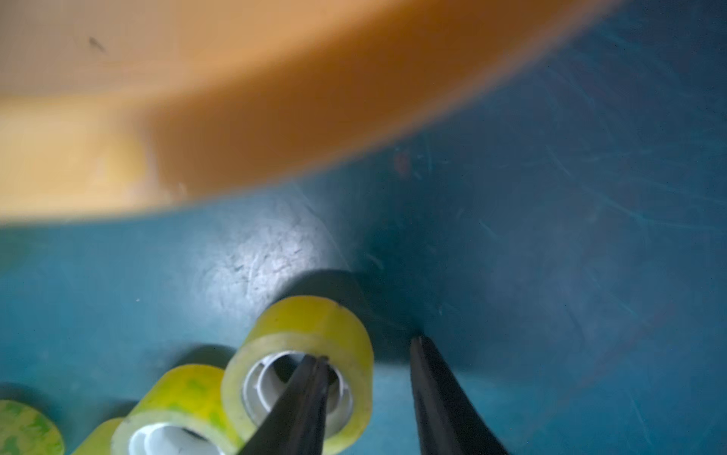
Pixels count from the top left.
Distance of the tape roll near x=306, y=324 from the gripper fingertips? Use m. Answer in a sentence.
The straight-line distance between the gripper tips and the tape roll near x=306, y=324 is 0.034 m.
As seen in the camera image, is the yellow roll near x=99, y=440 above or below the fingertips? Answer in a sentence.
The yellow roll near x=99, y=440 appears below the fingertips in the camera image.
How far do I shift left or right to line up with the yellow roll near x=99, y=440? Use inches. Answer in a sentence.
The horizontal offset in the image from the tool tip to the yellow roll near x=99, y=440 is 4.2 in to the left.
